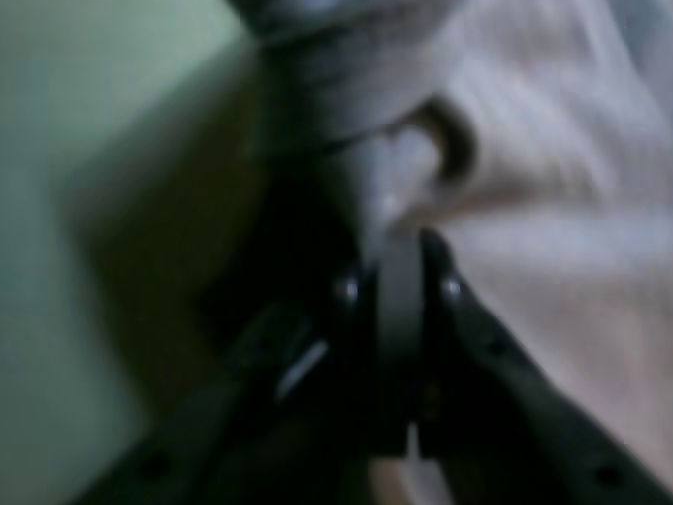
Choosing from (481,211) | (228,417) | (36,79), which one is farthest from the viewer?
(481,211)

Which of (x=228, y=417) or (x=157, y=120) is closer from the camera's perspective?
(x=228, y=417)

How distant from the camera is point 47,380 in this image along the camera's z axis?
119 mm

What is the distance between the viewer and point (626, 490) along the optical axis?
0.185 ft

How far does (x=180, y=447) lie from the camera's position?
2.65 inches

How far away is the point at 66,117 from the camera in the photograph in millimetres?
130

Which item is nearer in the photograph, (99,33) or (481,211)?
(99,33)

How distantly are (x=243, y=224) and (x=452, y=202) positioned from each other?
6.7cm

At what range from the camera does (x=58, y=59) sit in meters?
0.131

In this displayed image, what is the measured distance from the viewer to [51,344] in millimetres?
120

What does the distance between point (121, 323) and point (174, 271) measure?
17 mm

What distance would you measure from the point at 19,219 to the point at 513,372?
10.6 cm

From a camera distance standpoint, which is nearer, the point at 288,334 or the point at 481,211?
the point at 288,334

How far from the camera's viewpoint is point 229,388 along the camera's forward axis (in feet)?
0.255

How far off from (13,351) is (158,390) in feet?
0.100

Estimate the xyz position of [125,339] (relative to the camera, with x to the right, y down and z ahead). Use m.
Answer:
(-0.048, 0.020, 0.127)

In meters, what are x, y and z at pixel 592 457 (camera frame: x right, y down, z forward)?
(0.031, 0.025, 0.061)

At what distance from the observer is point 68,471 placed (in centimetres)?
11.7

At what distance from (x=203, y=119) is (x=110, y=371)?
0.066 m

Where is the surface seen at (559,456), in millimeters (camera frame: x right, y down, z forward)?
(27, 24, 61)

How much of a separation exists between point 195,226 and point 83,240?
0.025 metres

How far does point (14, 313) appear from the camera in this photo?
0.118 metres

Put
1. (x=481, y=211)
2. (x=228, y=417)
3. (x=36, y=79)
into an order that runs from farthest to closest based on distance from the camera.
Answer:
(x=481, y=211) → (x=36, y=79) → (x=228, y=417)
